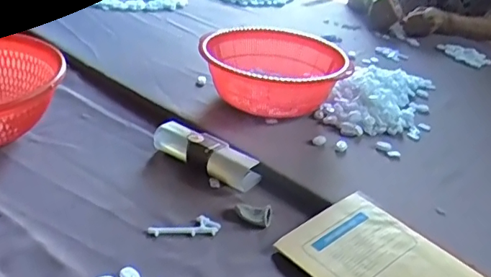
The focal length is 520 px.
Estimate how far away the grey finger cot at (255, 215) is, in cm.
60.0
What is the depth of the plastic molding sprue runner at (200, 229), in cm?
57.9
